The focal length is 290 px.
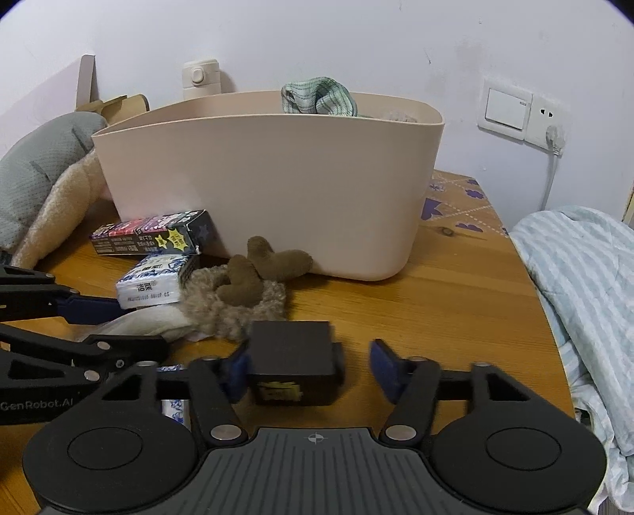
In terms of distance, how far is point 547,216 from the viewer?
31.7cm

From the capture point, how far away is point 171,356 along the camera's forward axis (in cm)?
16.3

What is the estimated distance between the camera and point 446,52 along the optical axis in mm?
313

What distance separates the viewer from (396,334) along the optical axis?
0.592ft

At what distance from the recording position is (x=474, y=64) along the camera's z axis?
0.310m

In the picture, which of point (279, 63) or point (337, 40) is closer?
point (337, 40)

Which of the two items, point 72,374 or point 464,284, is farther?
point 464,284

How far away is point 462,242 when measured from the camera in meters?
0.265

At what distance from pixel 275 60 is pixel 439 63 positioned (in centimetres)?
25.6

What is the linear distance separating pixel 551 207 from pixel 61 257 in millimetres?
749

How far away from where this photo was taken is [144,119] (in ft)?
0.836

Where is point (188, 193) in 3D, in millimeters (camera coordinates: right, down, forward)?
(-88, -59, 186)

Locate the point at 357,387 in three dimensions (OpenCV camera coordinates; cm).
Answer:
(2.3, 5.9, 15.2)

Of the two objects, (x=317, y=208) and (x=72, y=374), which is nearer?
(x=72, y=374)

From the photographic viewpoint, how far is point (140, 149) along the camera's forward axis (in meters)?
0.169

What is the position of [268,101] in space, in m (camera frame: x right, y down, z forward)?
(-0.058, -0.216, 0.314)

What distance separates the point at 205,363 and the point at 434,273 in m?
0.194

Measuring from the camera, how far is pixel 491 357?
162mm

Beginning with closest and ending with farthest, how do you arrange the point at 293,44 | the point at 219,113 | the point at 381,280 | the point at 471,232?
the point at 381,280, the point at 471,232, the point at 219,113, the point at 293,44

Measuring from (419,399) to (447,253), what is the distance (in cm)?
20.9

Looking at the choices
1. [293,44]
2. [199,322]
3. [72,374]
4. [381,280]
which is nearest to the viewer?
[72,374]

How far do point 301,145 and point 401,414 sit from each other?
134 mm

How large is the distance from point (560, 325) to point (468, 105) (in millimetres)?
343
